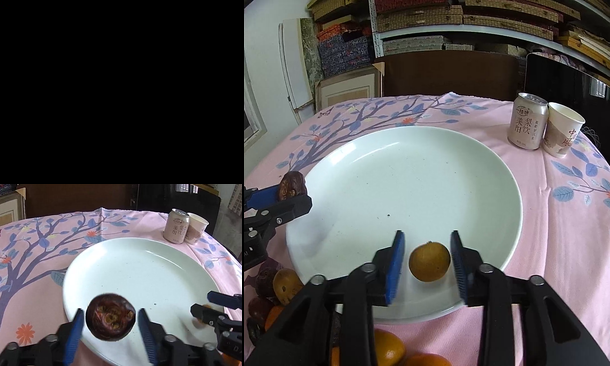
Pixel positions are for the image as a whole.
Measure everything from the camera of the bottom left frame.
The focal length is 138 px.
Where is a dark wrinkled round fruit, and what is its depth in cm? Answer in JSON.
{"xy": [110, 317], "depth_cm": 10.5}
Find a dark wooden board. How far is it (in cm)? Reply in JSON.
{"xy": [76, 193], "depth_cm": 85.6}
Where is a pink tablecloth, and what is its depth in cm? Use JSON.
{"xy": [7, 269], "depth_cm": 23.5}
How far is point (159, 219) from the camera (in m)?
0.474
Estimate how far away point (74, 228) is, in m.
0.367
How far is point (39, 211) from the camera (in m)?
0.861
